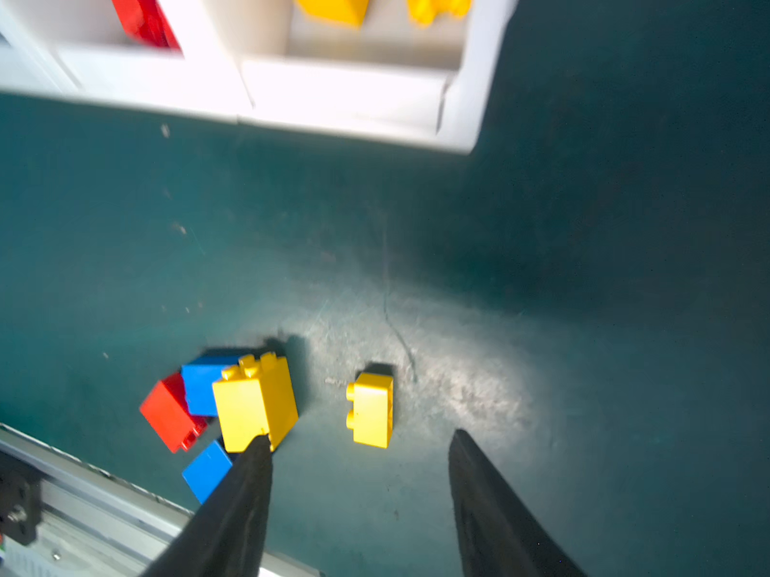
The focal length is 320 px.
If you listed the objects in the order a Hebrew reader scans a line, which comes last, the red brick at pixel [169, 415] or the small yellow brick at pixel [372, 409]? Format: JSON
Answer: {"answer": "the red brick"}
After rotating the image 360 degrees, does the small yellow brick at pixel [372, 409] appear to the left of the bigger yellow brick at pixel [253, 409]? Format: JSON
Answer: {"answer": "no"}
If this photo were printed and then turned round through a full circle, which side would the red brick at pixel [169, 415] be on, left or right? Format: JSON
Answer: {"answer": "left"}
